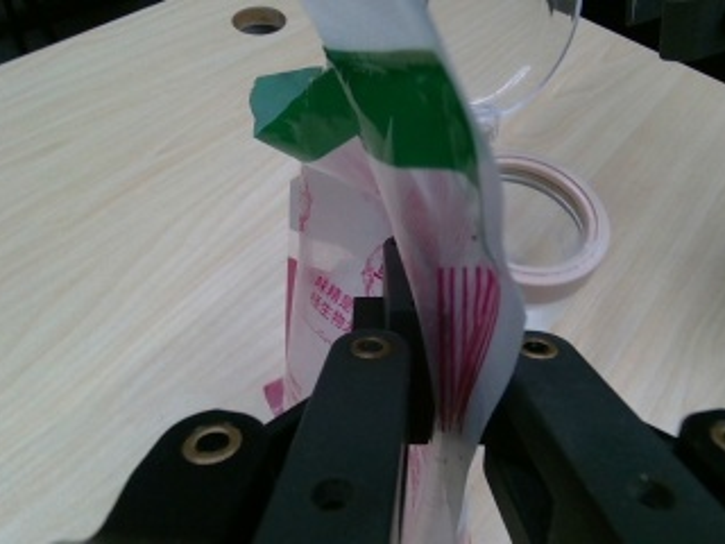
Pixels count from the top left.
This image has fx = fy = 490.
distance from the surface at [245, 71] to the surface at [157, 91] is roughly 2.8 in
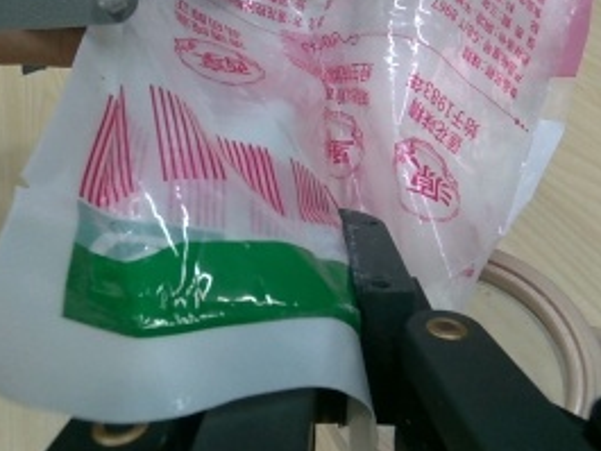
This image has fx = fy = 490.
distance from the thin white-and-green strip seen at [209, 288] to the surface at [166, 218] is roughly 0.5 in
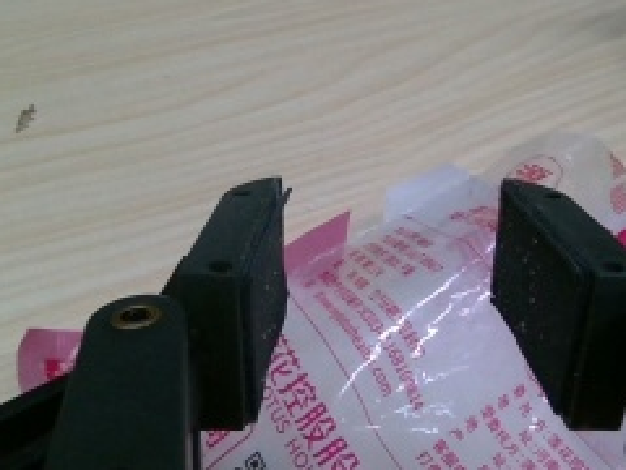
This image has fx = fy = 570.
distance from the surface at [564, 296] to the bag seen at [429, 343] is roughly 2.3 in
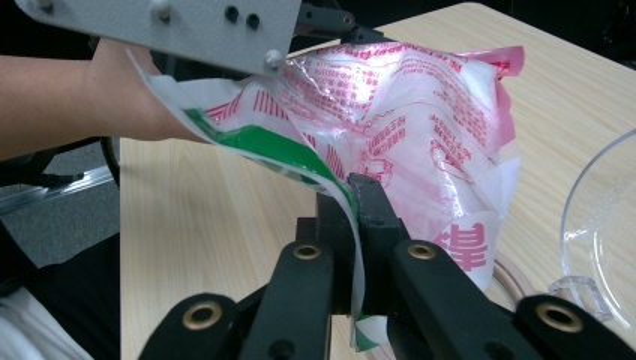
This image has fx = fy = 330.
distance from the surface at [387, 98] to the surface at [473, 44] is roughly 15.5 in
